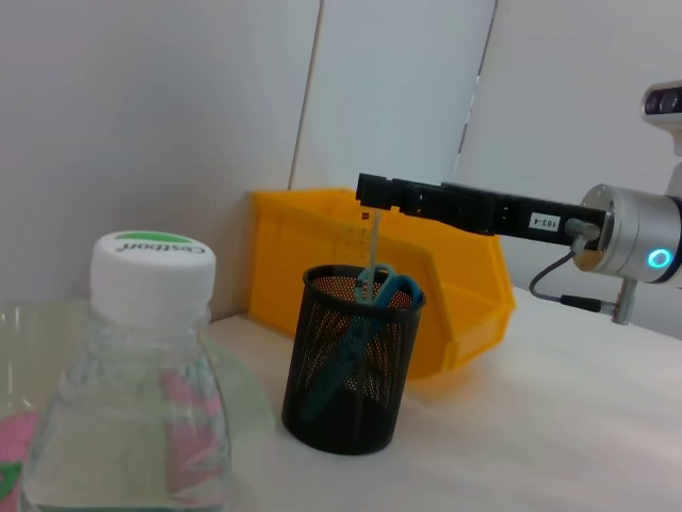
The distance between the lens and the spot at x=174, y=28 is 47 centimetres.
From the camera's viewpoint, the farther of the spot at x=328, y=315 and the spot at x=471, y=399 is the spot at x=471, y=399.
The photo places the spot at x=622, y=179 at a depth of 86 centimetres.
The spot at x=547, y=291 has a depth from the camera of 93 centimetres.
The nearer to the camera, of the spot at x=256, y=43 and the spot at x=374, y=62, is the spot at x=256, y=43.
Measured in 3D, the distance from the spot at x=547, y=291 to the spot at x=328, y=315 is 62 centimetres.
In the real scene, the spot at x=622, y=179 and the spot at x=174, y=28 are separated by 63 centimetres, point to point.
